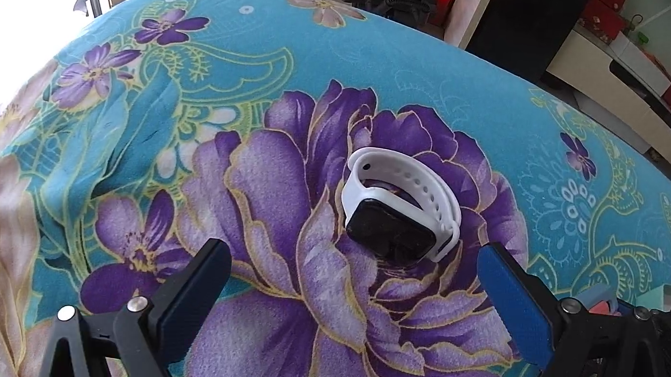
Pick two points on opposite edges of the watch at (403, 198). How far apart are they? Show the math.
True span ≈ 5.5 cm
Opposite edges: (391, 264), (411, 156)
Span in the image = √((411 - 391)² + (264 - 156)²) = 110 px
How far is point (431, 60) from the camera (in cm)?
23.5
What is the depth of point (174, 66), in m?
0.174
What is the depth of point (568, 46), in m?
0.902
